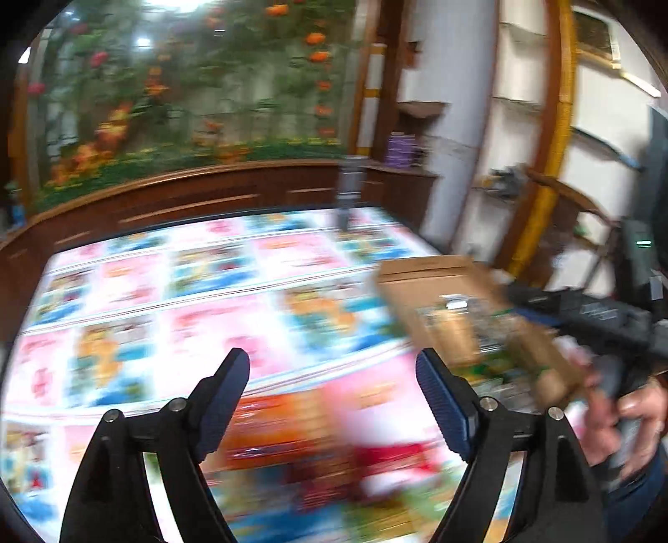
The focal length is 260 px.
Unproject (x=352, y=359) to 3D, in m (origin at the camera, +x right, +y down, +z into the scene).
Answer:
(0.020, 0.082, 0.261)

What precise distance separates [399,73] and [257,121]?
0.90 meters

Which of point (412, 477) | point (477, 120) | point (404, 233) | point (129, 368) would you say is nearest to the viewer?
point (412, 477)

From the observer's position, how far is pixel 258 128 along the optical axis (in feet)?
3.56

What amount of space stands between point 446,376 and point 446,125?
1.81 meters

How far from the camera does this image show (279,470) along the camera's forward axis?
0.518ft

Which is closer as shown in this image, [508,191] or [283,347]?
[283,347]

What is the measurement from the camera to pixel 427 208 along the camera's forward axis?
1.67m

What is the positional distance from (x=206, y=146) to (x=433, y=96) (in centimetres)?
149.0

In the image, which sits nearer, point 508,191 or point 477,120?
point 508,191

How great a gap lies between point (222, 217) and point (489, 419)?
0.54 meters

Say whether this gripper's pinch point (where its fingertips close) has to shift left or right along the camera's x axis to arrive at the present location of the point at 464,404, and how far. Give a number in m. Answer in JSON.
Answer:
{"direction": "right", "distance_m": 0.043}

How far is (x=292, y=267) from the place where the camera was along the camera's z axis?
0.39 metres

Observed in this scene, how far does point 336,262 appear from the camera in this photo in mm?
416

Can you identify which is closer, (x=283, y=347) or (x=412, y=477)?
(x=412, y=477)

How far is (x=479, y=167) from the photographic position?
3.494 ft

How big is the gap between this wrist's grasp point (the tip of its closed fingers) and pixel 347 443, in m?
0.12

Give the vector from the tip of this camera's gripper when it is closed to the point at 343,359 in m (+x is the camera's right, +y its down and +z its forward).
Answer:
(0.011, 0.047, 0.130)

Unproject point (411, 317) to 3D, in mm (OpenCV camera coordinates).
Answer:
(90, 41, 282)

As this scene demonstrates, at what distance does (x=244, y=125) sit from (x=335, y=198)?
2.181ft

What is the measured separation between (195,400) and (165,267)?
350 mm

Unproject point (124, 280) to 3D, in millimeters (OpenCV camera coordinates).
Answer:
(-329, -2, 305)

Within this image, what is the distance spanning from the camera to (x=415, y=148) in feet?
4.71

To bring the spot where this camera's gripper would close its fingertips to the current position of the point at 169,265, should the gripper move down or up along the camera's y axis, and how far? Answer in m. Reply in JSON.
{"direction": "up", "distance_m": 0.060}

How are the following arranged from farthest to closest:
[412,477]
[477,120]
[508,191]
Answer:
[477,120] > [508,191] > [412,477]

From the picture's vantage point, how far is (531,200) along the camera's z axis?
3.121ft

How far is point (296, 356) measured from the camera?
25.6 centimetres
